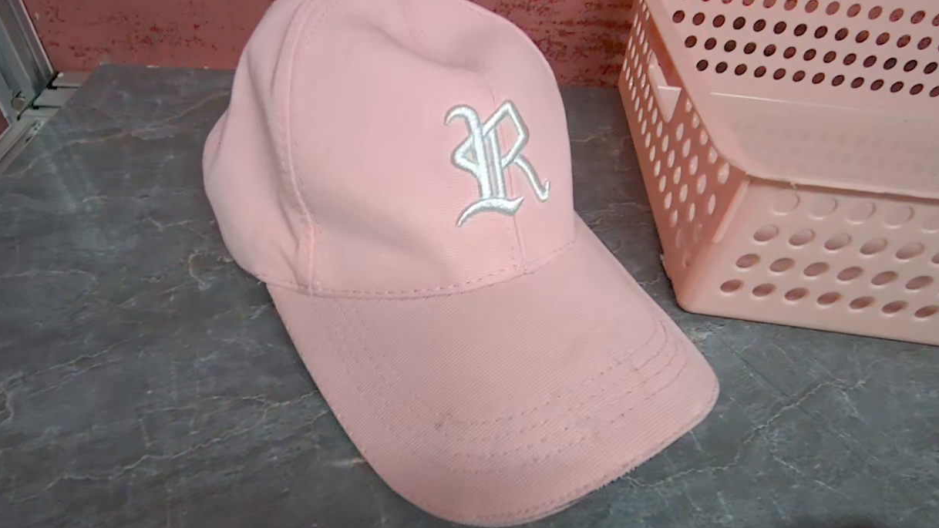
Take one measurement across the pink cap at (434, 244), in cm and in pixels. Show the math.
True size ≈ 13.5 cm
Edges: (285, 325), (571, 172)
Apparent size = √((571 - 285)² + (325 - 172)²) = 324 px
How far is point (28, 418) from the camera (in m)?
0.201
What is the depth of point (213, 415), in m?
0.207
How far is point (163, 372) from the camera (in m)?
0.219
